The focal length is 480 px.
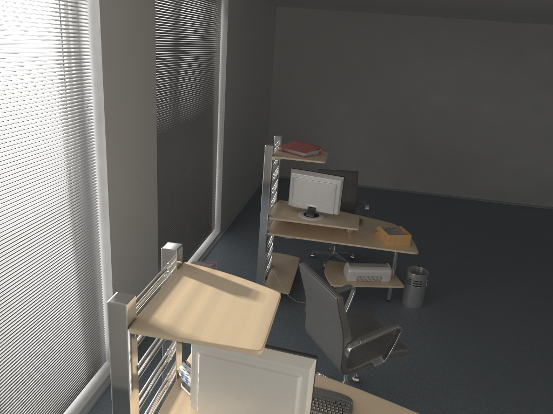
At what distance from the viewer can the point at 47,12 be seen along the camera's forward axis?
2.62m

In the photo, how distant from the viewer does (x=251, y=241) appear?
20.0 feet

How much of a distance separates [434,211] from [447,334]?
370 cm

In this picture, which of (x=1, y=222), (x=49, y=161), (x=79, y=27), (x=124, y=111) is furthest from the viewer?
(x=124, y=111)

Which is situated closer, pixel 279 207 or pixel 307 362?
pixel 307 362

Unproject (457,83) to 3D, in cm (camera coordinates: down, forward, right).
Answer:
(-207, 805, 304)

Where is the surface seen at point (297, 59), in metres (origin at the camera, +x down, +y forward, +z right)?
(-2.58, 8.37, 0.36)

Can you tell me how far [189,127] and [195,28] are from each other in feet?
3.08

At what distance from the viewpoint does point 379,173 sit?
8748 mm

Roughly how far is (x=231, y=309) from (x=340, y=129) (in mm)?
7167

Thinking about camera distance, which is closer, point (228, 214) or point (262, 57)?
point (228, 214)

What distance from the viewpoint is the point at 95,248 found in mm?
3210

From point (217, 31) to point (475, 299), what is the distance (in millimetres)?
4031

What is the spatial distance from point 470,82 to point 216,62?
474 centimetres

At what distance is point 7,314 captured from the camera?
2421 millimetres

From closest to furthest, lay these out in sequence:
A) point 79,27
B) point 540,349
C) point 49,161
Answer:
point 49,161
point 79,27
point 540,349

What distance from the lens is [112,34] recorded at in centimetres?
297

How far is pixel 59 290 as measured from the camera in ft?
9.37

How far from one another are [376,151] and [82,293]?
21.3 ft

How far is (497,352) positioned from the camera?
4202 millimetres

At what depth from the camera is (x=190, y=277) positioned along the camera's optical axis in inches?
79.8

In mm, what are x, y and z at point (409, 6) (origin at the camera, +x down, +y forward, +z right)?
(-2611, 6217, 1728)

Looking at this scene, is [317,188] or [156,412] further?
[317,188]
